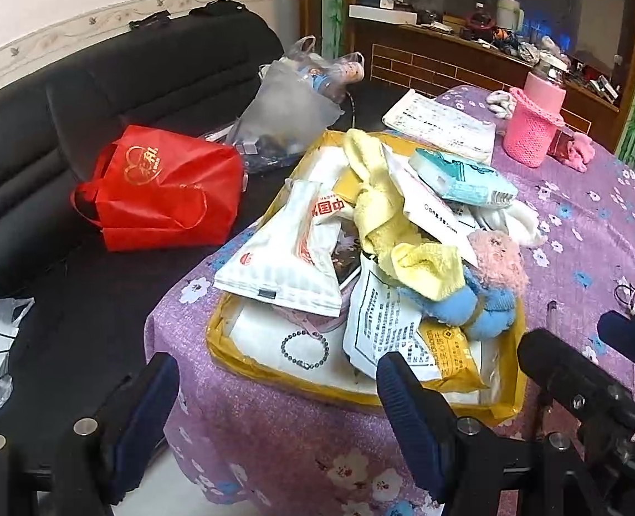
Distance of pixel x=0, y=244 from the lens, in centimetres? Maybe 54cm.
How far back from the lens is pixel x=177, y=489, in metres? It's 0.60m away.
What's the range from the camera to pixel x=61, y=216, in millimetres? Estimated at 659mm.
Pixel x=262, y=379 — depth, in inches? The camera is 7in from pixel x=262, y=379.
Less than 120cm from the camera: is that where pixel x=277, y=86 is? Yes.
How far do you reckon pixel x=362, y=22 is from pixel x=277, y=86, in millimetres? Approximately 684mm.
